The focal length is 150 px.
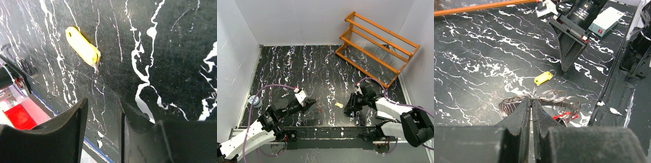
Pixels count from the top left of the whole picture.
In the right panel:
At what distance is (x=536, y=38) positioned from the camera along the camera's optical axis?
46.2 cm

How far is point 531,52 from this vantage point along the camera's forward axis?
43.3 centimetres

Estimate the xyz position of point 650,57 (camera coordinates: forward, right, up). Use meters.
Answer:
(0.440, 0.311, 0.069)

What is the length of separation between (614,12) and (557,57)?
265 mm

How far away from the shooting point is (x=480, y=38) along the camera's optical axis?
449 millimetres

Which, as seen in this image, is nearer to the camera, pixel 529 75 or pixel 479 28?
pixel 529 75

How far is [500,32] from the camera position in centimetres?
46.9

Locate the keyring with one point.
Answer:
[554, 96]

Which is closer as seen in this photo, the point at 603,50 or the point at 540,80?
the point at 540,80

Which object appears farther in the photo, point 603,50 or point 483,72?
point 603,50

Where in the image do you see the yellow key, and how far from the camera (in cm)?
(543, 78), 38.3 cm

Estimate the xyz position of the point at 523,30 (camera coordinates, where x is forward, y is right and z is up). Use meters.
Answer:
(0.479, -0.062, 0.167)

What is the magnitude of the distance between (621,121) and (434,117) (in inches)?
16.71

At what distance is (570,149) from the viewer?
3.0cm

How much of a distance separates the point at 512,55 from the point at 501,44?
0.057 meters

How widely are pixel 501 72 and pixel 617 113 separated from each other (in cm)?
30.5

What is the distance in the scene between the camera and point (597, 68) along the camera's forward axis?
41.7 cm

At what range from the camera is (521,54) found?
42.6 centimetres

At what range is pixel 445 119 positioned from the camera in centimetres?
31.4
